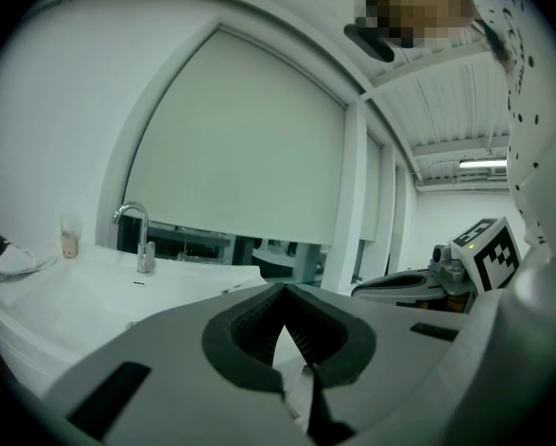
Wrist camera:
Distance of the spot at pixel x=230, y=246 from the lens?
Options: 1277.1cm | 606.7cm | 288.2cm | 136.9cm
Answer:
136.9cm
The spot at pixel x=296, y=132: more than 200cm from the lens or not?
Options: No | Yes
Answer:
No
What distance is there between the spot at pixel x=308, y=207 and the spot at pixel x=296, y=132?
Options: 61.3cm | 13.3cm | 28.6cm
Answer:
61.3cm
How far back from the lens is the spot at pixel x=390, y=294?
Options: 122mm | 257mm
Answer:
122mm
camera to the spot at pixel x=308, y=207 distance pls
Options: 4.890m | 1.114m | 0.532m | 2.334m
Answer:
1.114m
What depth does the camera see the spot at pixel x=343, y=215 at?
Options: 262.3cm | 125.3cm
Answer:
125.3cm
